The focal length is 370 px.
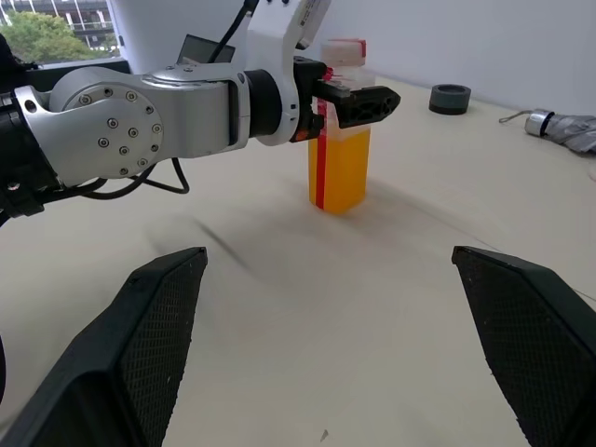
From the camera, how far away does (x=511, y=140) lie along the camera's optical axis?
533 mm

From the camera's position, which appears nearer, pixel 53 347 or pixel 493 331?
pixel 493 331

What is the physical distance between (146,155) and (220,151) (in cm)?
5.6

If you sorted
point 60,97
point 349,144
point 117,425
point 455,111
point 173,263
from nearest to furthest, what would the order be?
point 117,425, point 173,263, point 60,97, point 349,144, point 455,111

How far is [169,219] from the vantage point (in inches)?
15.11

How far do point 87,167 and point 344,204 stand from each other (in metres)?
0.243

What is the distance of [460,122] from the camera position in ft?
1.968

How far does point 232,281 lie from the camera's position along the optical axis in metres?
0.304

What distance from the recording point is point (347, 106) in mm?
285

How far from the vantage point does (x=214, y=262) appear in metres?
0.325

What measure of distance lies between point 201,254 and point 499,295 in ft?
0.242

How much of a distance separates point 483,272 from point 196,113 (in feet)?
0.698

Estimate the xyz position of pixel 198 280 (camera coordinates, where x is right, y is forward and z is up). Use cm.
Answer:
(-2.5, 9.7, -1.5)

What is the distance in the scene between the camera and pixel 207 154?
0.270 m

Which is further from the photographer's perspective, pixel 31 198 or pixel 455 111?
pixel 455 111

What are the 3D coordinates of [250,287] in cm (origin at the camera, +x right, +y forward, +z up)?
(-3.6, 29.8, -5.1)

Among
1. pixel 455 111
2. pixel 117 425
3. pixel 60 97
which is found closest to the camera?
pixel 117 425

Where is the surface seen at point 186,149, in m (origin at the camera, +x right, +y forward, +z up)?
(-0.077, 0.259, 0.053)

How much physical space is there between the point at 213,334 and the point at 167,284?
0.649ft

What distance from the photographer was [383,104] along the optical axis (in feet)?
1.005

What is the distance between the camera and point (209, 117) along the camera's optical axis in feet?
0.834

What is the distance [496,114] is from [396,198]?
0.364 metres
